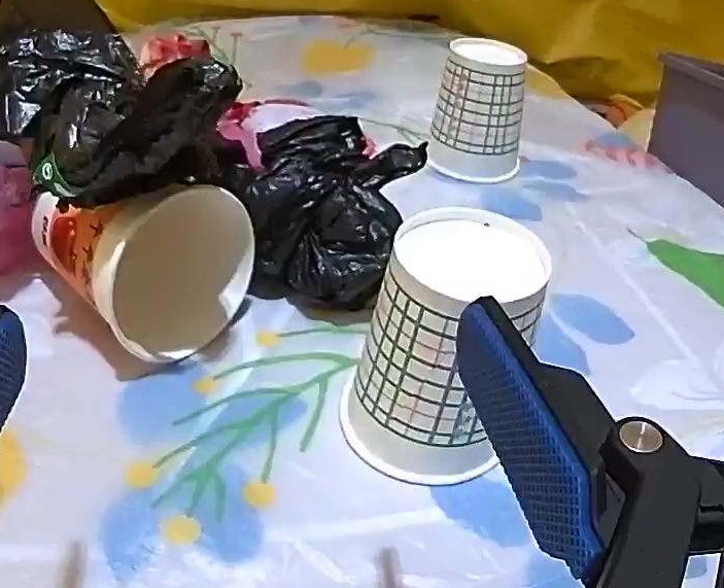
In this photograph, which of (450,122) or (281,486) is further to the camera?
(450,122)

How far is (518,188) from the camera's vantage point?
38.9 centimetres

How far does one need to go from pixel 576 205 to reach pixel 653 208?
6.0 centimetres

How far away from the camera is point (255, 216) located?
259 mm

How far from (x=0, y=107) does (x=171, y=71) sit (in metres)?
0.101

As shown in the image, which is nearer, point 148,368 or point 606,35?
point 148,368

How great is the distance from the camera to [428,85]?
484 mm

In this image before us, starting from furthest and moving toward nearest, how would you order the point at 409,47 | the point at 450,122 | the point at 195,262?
the point at 409,47 → the point at 450,122 → the point at 195,262

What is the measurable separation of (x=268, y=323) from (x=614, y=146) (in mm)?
326

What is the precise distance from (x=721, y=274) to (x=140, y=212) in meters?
0.321

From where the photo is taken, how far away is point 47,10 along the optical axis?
0.227 metres

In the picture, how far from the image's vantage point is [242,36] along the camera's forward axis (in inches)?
20.49

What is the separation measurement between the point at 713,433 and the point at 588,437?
201 millimetres

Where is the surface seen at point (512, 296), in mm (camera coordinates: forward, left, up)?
(179, -43, -2)

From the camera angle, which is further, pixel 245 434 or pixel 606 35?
pixel 606 35

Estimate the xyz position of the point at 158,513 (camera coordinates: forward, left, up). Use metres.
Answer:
(0.187, 0.061, -0.073)

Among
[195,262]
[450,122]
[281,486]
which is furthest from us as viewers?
[450,122]

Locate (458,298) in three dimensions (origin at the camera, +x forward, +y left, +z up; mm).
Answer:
(177, -27, -2)

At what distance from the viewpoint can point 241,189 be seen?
0.258 meters

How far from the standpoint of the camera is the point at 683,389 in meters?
0.260

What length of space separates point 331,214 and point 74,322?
11.9cm

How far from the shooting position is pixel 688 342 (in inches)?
11.25

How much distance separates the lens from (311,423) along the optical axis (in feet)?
0.752
